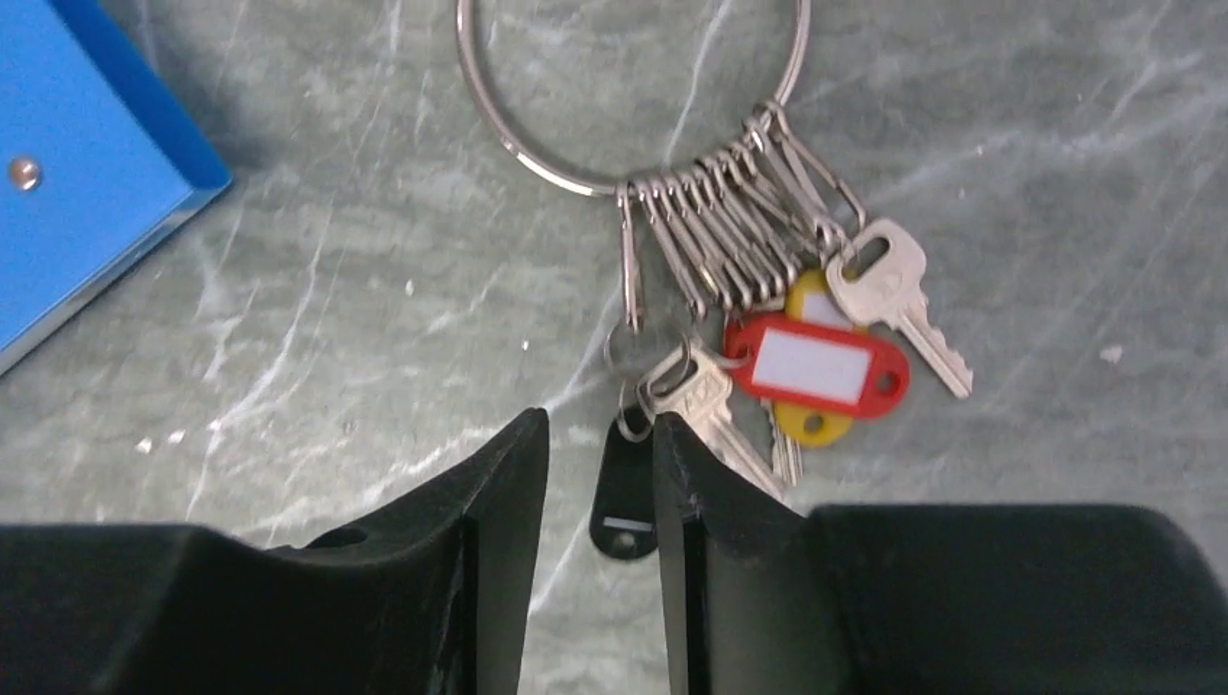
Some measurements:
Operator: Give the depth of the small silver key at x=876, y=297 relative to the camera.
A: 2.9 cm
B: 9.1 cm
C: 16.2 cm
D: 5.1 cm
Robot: C: 16.2 cm
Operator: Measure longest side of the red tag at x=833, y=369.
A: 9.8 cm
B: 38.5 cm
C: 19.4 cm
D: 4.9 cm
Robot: D: 4.9 cm
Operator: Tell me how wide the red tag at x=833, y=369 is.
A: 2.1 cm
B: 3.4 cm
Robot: A: 2.1 cm
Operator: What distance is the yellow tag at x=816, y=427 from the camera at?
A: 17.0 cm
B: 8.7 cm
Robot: A: 17.0 cm
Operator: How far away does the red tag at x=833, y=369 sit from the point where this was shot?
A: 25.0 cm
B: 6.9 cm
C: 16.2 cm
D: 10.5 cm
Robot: C: 16.2 cm
